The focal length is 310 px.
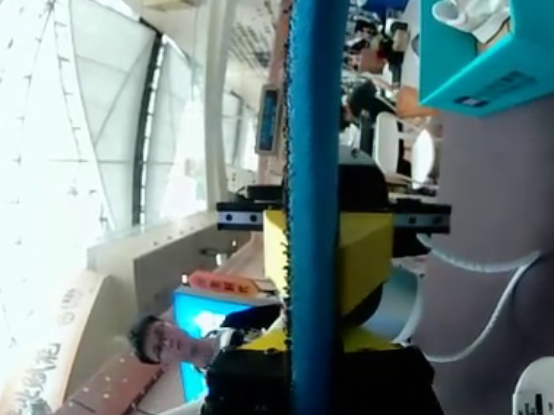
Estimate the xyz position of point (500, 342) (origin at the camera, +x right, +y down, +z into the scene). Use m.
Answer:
(0.353, 0.225, 0.365)

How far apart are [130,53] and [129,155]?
99.45 inches

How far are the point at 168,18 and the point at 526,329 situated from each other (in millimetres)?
8386

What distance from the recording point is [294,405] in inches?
2.64

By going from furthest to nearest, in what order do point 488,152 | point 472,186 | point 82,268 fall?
point 82,268, point 472,186, point 488,152

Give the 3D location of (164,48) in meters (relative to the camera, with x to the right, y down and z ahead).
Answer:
(-3.092, -4.096, 6.959)

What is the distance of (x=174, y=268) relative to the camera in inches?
262.23

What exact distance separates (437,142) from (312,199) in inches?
84.92

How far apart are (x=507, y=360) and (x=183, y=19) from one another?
26.863 feet

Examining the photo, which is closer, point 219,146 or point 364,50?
point 364,50

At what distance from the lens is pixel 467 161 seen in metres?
0.585

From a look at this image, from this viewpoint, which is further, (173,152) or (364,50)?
(173,152)

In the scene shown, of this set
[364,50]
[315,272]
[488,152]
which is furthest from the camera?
[364,50]

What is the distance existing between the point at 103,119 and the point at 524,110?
7.304m

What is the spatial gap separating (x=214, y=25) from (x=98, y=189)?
445.8 centimetres

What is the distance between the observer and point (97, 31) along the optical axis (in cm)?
532.6

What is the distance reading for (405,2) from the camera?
349.4cm

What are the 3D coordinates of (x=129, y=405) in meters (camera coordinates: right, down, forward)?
(-1.654, 2.063, 2.500)

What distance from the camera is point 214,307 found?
152.7 cm

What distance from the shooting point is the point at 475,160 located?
54.0cm

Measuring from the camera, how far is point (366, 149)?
7.664 feet

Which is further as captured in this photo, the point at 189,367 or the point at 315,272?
the point at 189,367

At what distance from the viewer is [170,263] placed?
21.385ft
